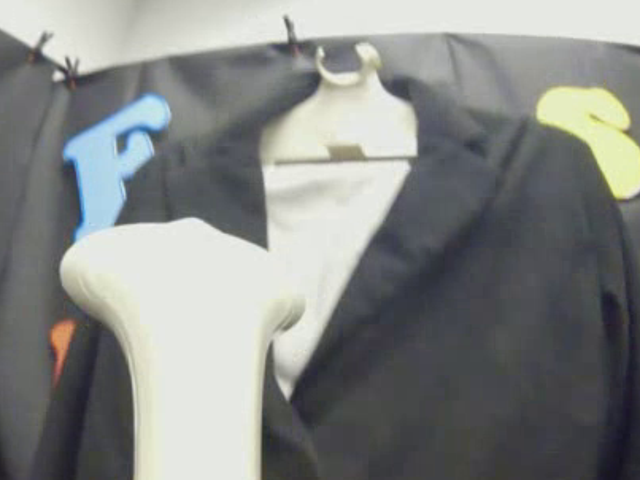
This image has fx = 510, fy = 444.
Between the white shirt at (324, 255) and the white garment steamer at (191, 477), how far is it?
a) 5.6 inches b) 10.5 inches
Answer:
b
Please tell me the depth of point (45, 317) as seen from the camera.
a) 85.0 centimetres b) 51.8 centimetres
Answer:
a
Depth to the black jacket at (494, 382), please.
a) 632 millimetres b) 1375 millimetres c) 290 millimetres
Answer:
c
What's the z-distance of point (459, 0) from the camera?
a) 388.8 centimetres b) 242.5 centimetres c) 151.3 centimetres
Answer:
c
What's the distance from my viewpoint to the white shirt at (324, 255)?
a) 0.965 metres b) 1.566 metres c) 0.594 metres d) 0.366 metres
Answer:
d
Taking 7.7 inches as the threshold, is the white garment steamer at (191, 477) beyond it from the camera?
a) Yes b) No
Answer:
b
